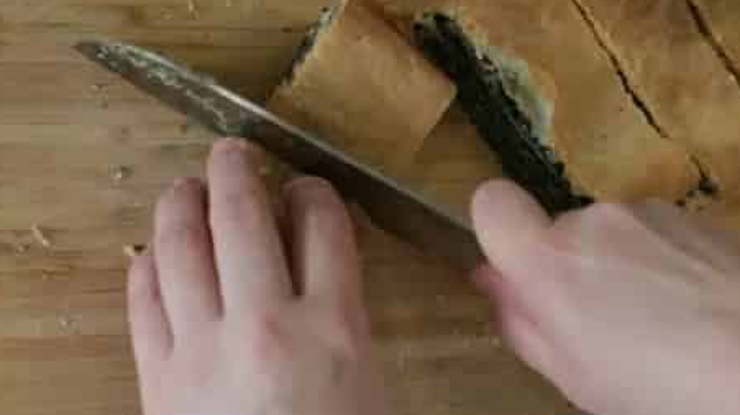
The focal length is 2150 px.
What distance separates the spot at pixel x=701, y=281 from the camera?
A: 49.8 in
B: 74.4 in
C: 22.2 in
D: 33.3 in
D: 33.3 in
What distance separates the kitchen knife at x=292, y=150 from the spot at pixel x=701, y=281?
A: 3.4 in
B: 7.4 in
C: 15.8 in
B: 7.4 in
Camera-to-kitchen knife range?
A: 9.6 in
B: 5.0 in
C: 18.6 in
D: 36.0 in
D: 36.0 in
Depth of the spot at pixel x=596, y=166 from the viewer?
A: 206.2 in
B: 117.6 in
C: 38.2 in
D: 67.0 in
C: 38.2 in
